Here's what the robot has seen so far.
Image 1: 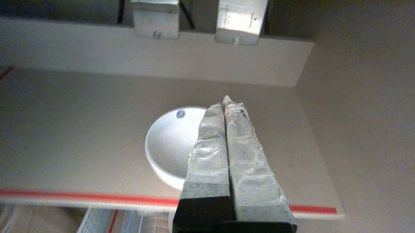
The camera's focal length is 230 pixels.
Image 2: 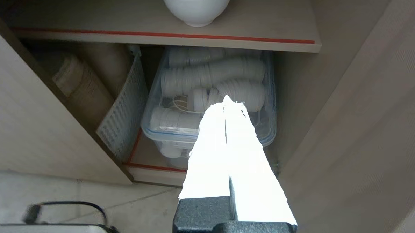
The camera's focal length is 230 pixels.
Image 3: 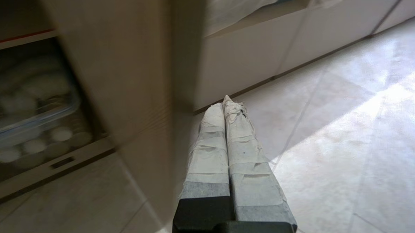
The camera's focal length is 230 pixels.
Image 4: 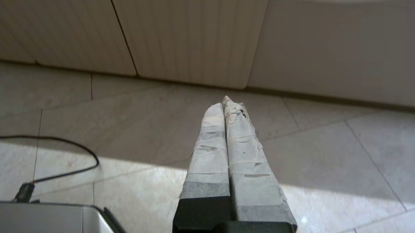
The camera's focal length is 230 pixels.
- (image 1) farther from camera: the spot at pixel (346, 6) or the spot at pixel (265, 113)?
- the spot at pixel (265, 113)
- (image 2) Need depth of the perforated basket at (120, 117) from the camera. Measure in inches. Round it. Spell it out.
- twenty-five inches
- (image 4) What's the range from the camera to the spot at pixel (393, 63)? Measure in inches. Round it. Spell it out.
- twenty-eight inches
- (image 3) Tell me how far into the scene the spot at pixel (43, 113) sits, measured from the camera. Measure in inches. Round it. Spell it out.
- twenty-five inches
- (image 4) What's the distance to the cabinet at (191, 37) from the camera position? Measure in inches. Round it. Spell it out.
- twenty-seven inches
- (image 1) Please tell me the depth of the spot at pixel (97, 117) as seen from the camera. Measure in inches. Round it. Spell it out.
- sixteen inches
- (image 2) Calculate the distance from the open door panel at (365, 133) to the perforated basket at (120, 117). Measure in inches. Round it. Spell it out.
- twenty-three inches
